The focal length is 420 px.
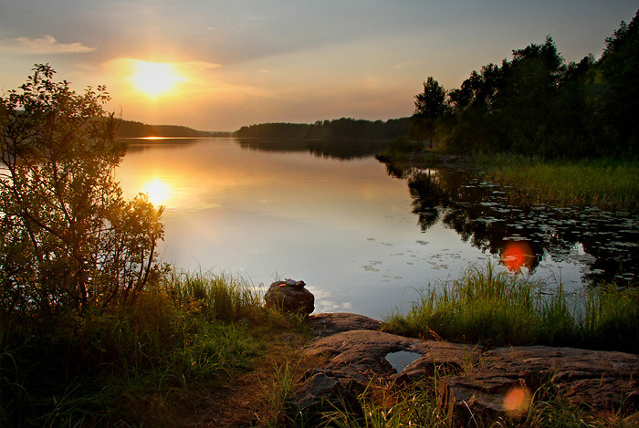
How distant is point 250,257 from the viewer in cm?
1139

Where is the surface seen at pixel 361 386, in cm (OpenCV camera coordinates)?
(39, 161, 387)

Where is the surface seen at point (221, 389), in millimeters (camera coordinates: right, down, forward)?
(-961, 1717, 4066)

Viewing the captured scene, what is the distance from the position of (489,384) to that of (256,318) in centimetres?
374

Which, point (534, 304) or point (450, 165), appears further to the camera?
point (450, 165)

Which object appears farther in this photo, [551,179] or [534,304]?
[551,179]

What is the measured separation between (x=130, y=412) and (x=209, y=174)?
101 feet

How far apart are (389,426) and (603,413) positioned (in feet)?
5.96

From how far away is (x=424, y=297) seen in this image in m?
8.17

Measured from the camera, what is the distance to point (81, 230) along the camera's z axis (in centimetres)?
430

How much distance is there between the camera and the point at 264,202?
20703 millimetres

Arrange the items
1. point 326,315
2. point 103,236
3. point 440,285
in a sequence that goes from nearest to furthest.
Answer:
point 103,236
point 326,315
point 440,285

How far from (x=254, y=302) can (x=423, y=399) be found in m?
3.81

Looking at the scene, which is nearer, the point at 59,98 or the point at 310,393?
the point at 310,393

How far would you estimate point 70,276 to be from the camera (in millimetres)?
4094

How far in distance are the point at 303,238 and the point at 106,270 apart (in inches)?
366

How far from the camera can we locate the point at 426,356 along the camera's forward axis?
4898 millimetres

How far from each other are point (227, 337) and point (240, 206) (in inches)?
567

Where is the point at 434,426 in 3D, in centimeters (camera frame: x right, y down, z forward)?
(85, 157, 307)

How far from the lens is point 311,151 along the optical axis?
78.2m

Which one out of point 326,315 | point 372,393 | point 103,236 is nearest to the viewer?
point 372,393

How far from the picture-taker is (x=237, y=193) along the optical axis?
2361 cm

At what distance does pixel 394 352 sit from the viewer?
5.15 metres
